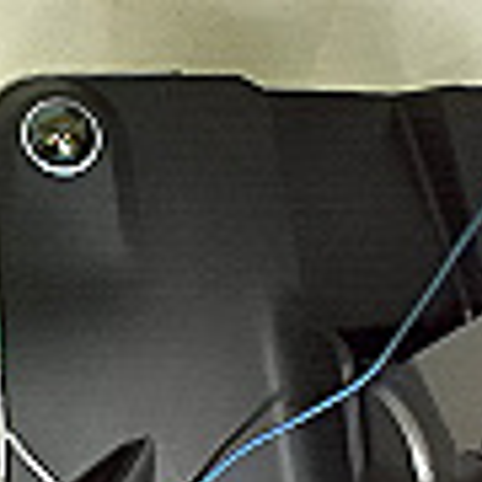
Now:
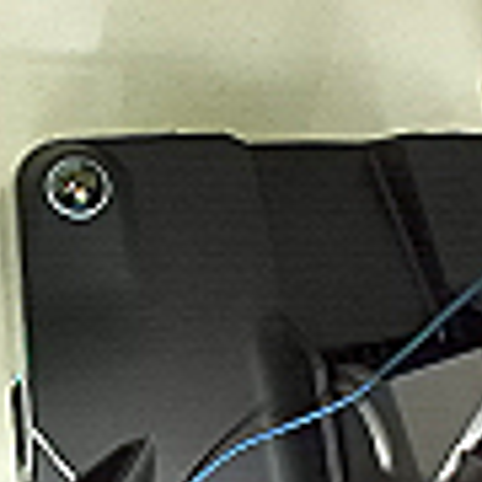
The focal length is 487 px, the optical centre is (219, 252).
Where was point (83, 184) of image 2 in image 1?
[67, 133]
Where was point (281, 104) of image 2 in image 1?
[289, 45]
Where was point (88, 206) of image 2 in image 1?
[74, 161]
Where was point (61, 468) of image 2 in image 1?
[40, 474]
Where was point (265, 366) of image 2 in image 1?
[281, 354]
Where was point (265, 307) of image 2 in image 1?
[282, 285]
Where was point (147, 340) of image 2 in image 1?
[145, 321]
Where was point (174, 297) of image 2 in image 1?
[177, 271]
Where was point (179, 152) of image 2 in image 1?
[185, 95]
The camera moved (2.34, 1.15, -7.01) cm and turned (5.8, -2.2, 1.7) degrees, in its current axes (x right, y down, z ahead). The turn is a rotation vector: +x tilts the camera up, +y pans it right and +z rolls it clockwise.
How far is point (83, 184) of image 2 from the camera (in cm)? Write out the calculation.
In image 1: (67, 133)
Lens distortion: small
Corrected for the turn = (67, 133) rotated by (-5.8, 2.2, -1.7) degrees = (87, 189)
Shift in y = 189 - 184 = 5 px, too small to triangulate
Depth: about 42.0 cm
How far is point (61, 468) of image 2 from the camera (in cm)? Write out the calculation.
In image 1: (40, 474)
Lens distortion: small
Corrected for the turn = (40, 474) rotated by (-5.8, 2.2, -1.7) degrees = (60, 538)
Shift in y = 538 - 468 = 70 px
Pixels from centre = 538 - 252 = 286 px
Depth = (focal length * move down - pixels from centre * move ahead) / shift = (487 * 1.15 - 286 * (-7.01)) / 70 = (560.05 - (-2004.86)) / 70 = 2564.91 / 70 = 36.6 cm
